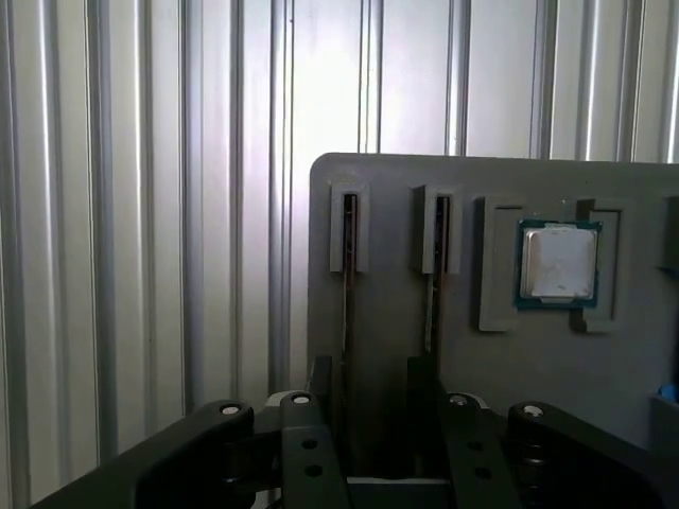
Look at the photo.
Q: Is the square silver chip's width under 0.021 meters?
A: No
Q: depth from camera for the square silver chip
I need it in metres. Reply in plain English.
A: That's 0.173 meters.
